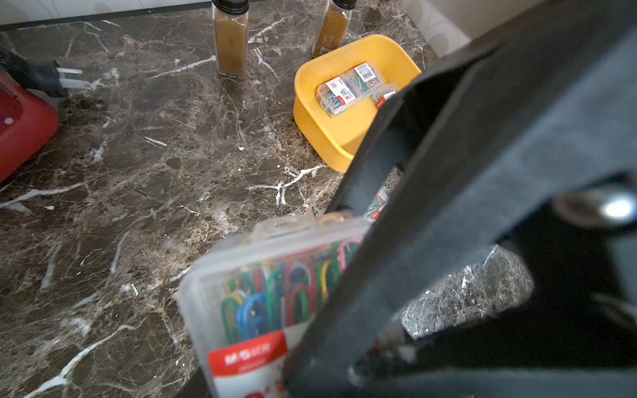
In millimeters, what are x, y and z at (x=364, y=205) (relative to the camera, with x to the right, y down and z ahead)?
(17, 2, 80)

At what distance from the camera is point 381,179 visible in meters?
0.08

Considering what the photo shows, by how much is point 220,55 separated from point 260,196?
0.20 metres

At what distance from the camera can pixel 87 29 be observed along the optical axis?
11.77 inches

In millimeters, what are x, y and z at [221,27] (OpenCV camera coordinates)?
(-117, -200, 277)

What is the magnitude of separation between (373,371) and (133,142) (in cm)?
34.5

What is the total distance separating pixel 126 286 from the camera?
234mm

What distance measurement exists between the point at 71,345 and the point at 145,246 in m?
0.10

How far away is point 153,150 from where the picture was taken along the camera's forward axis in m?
0.28

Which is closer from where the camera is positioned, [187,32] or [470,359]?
[470,359]

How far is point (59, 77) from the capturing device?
24.1 cm

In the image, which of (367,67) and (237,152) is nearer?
(237,152)

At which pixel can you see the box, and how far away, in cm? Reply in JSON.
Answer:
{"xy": [311, 113], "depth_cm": 30.1}

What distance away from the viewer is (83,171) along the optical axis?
251mm

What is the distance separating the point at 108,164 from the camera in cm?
26.1

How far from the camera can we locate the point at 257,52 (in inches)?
14.89

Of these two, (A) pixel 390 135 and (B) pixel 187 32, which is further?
(B) pixel 187 32

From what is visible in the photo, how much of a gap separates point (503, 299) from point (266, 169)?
0.46 metres
